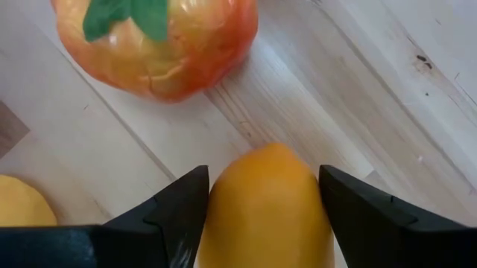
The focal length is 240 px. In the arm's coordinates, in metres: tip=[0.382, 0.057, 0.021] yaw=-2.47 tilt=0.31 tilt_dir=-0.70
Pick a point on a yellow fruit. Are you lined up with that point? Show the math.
Yellow fruit: pixel (267, 229)
Where the gripper would land: (266, 178)
Error right in the image ≈ -0.001 m
Error up in the image ≈ -0.012 m
Image right, in the arm's axes = (cos(yaw), sin(yaw)) = (cos(-2.47), sin(-2.47)) = (-0.783, -0.622)
Image up, in the arm's axes = (-sin(yaw), cos(yaw)) = (0.622, -0.783)
Move = error right × image right + error up × image up = -0.001 × (-0.783, -0.622) + (-0.012) × (0.622, -0.783) = (-0.007, 0.010) m
Target = tip + move = (0.382, 0.057) + (-0.007, 0.010) = (0.375, 0.067) m
Distance to move = √((-0.007)² + 0.010²) = 0.012 m
Lined up (within 0.02 m)? 0.012 < 0.02, so yes
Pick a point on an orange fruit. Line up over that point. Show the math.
Orange fruit: pixel (162, 70)
Where the gripper would land: (266, 178)
Error right in the image ≈ -0.037 m
Error up in the image ≈ 0.043 m
Image right, in the arm's axes = (cos(yaw), sin(yaw)) = (cos(-2.47), sin(-2.47)) = (-0.783, -0.622)
Image up, in the arm's axes = (-sin(yaw), cos(yaw)) = (0.622, -0.783)
Move = error right × image right + error up × image up = -0.037 × (-0.783, -0.622) + 0.043 × (0.622, -0.783) = (0.056, -0.011) m
Target = tip + move = (0.382, 0.057) + (0.056, -0.011) = (0.438, 0.046) m
Distance to move = √(0.056² + (-0.011)²) = 0.057 m
Already lined up (within 0.02 m)? 0.057 ≥ 0.02, so no
